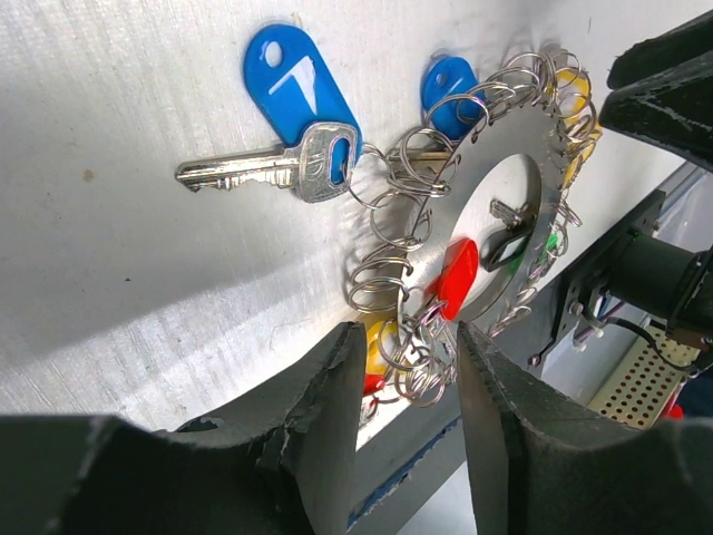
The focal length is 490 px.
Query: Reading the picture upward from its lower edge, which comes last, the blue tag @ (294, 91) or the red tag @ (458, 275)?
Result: The blue tag
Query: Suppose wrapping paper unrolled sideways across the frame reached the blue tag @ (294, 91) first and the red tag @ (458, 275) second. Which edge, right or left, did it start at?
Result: Left
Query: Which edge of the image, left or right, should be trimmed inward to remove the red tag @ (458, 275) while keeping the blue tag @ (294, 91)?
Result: Right
